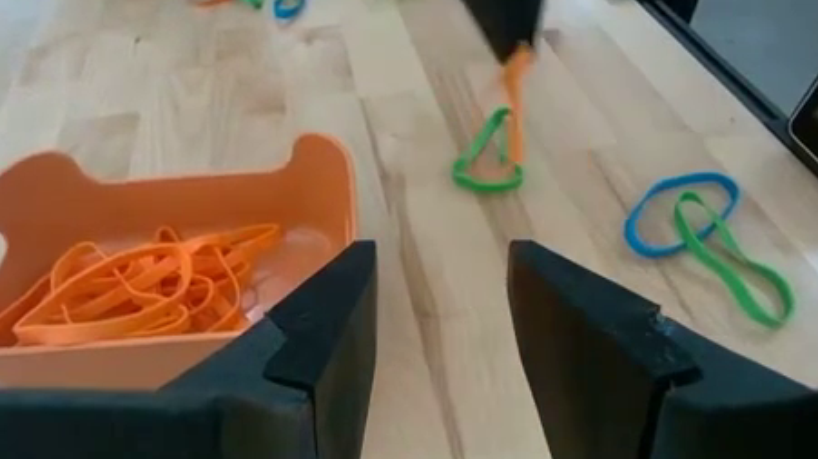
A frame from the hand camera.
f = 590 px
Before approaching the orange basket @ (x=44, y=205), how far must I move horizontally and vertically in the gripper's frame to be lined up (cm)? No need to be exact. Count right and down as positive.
[-16, 5]
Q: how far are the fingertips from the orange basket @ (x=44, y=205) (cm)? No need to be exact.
22
